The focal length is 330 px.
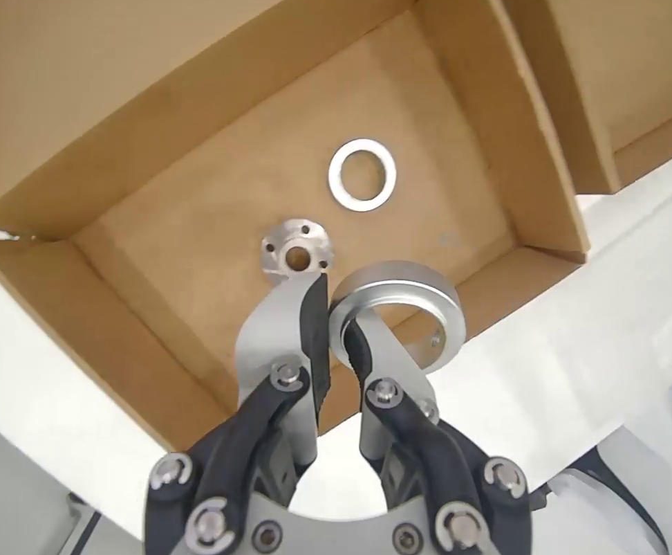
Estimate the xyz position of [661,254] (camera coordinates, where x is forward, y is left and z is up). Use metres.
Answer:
(0.318, -0.330, 0.025)

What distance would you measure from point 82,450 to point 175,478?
299 millimetres

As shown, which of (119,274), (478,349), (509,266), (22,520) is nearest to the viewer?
(119,274)

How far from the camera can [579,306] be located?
31.5 centimetres

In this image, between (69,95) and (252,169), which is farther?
(252,169)

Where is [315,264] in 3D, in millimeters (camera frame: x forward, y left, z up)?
(245, 15, 10)

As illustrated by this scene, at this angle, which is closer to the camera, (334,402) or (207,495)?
(207,495)

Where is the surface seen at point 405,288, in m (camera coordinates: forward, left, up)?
(0.108, -0.023, -0.004)

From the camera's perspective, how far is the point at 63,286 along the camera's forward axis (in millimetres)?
208

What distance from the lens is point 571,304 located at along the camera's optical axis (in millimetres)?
313

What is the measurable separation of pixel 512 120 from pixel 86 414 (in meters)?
0.40

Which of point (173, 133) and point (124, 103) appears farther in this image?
point (173, 133)

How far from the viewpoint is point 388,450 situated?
0.08 m

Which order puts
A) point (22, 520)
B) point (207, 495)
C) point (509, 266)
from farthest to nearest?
point (22, 520)
point (509, 266)
point (207, 495)

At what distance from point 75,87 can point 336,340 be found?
19.9 centimetres

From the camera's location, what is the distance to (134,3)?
177 mm

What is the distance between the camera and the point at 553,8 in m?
0.19

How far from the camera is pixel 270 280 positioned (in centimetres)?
26.3

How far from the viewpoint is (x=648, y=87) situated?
280mm

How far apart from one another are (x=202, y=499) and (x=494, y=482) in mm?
62

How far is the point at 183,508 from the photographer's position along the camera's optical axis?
6.0 cm

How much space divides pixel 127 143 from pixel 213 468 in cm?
20.2

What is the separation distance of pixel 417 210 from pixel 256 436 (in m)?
0.23
